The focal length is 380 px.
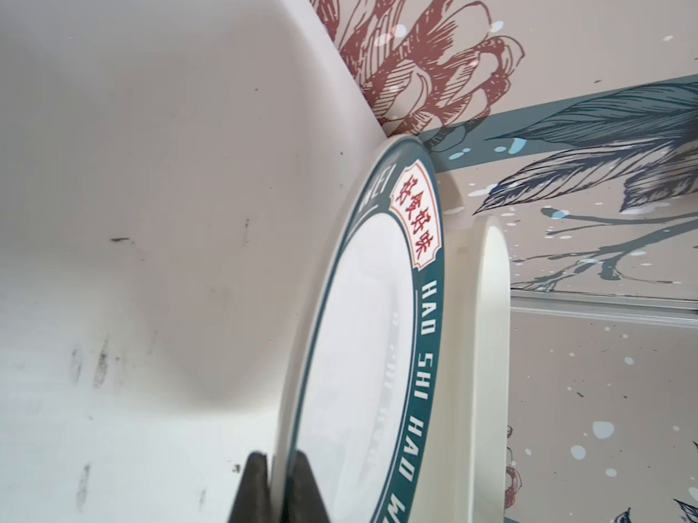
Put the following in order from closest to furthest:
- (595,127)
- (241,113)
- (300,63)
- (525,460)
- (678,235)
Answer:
(241,113) → (300,63) → (595,127) → (678,235) → (525,460)

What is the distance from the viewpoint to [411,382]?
21.8 cm

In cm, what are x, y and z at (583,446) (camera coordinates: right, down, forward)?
(43.7, 33.4, 84.7)

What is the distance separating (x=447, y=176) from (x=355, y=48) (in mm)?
227

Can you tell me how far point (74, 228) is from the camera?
0.344 feet

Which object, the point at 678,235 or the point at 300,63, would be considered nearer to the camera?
the point at 300,63

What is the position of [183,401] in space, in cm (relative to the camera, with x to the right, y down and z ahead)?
(-6.9, 5.4, 14.7)

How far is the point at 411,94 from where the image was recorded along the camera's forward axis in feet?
1.13

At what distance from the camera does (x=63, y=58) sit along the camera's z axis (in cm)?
10.0

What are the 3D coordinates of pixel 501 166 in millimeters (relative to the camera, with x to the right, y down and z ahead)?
(162, -100, 462)

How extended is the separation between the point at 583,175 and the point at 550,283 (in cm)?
44.4

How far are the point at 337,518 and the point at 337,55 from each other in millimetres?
263

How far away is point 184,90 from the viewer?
0.14 meters

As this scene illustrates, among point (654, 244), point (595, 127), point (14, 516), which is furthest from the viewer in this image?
point (654, 244)

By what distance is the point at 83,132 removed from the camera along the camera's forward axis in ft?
0.35

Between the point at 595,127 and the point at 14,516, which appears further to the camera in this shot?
the point at 595,127

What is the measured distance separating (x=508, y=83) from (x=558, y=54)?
37 mm

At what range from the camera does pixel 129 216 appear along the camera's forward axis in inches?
4.82

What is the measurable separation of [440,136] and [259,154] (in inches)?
10.34

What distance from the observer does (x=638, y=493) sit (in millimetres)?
800

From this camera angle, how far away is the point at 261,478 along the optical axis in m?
0.08

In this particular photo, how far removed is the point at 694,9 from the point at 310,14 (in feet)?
0.77
